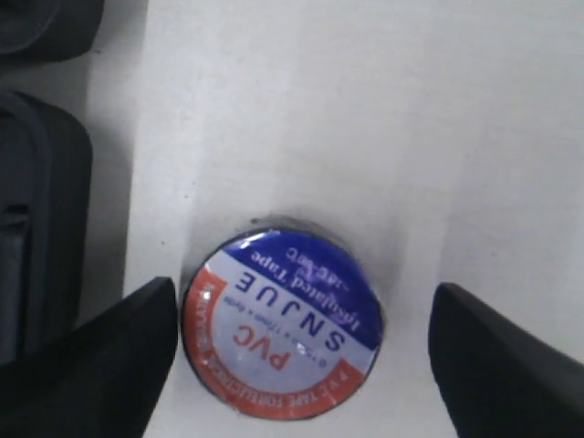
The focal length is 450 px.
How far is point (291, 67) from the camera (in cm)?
12.4
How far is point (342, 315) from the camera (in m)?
0.115
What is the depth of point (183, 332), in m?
0.116
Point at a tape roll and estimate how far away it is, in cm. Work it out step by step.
Location: (281, 327)
Edges: (232, 239), (327, 409)
Apparent size = sqrt((327 - 232)**2 + (409 - 239)**2) = 195 px
Actual size ~ 5.0 cm
Depth = focal length * actual size / apparent size = 450 * 5.0 / 195 = 11.5 cm
